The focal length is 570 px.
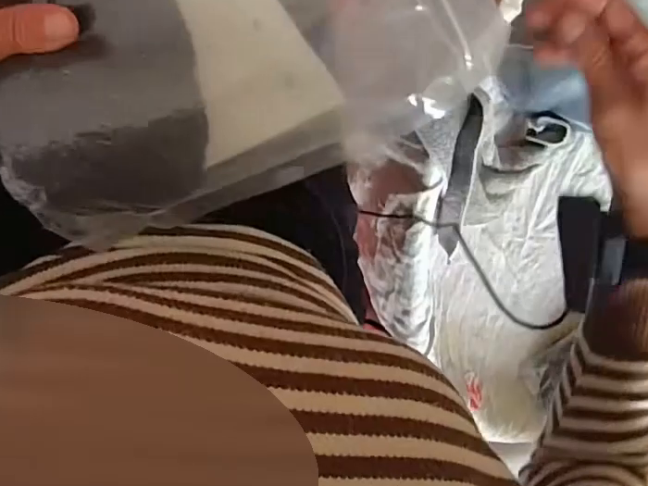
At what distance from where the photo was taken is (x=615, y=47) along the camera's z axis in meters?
0.282

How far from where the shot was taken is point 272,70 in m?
0.252

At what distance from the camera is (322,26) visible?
0.758ft

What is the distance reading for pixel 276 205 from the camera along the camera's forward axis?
1.315ft

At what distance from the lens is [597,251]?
32.3 centimetres

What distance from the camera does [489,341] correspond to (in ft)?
2.432

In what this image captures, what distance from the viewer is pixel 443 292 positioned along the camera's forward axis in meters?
0.668

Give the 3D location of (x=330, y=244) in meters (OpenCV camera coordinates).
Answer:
(0.005, 0.001, 0.423)

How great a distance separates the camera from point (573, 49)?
29.3 centimetres

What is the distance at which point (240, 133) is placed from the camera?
0.276 metres
